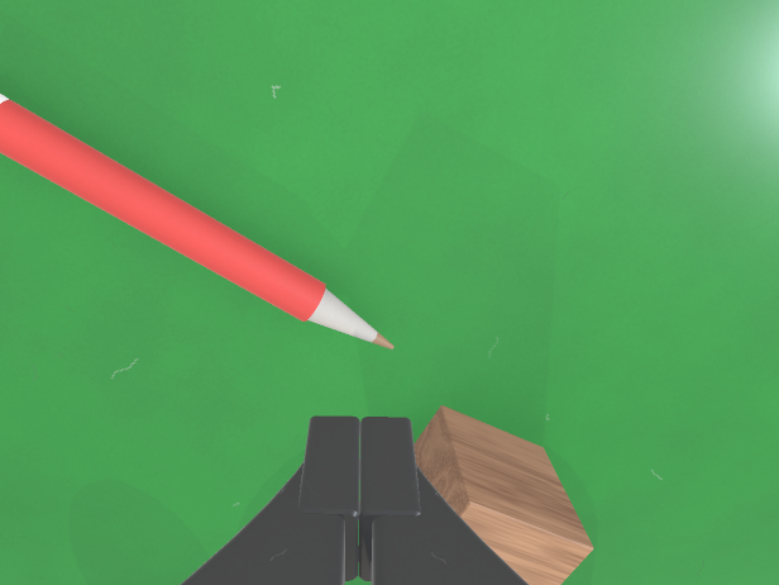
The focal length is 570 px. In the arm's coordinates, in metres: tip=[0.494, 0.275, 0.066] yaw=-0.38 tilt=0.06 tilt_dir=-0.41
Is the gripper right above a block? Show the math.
Block: pixel (505, 496)
Spot straight below the gripper: (351, 332)
Gap right in the picture ≈ 0.036 m
Gap up in the picture ≈ -0.029 m
Picture right, in the arm's axes = (cos(yaw), sin(yaw)) = (cos(-0.38), sin(-0.38)) = (0.929, -0.371)
Picture up, in the arm's axes = (-sin(yaw), cos(yaw)) = (0.371, 0.929)
Move = gap right × picture right + gap up × picture up = 0.036 × (0.929, -0.371) + (-0.029) × (0.371, 0.929) = (0.023, -0.040) m
Target = tip + move = (0.494, 0.275) + (0.023, -0.040) = (0.517, 0.235) m
Distance to move = √(0.023² + (-0.040)²) = 0.046 m
Lined up (within 0.02 m)? 0.046 ≥ 0.02, so no
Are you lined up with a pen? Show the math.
Pen: pixel (138, 201)
Spot straight below the gripper: (351, 332)
Gap right in the picture ≈ -0.046 m
Gap up in the picture ≈ 0.039 m
Picture right, in the arm's axes = (cos(yaw), sin(yaw)) = (cos(-0.38), sin(-0.38)) = (0.929, -0.371)
Picture up, in the arm's axes = (-sin(yaw), cos(yaw)) = (0.371, 0.929)
Move = gap right × picture right + gap up × picture up = -0.046 × (0.929, -0.371) + 0.039 × (0.371, 0.929) = (-0.028, 0.053) m
Target = tip + move = (0.494, 0.275) + (-0.028, 0.053) = (0.466, 0.328) m
Distance to move = √((-0.028)² + 0.053²) = 0.060 m
Lined up (within 0.02 m)? 0.060 ≥ 0.02, so no
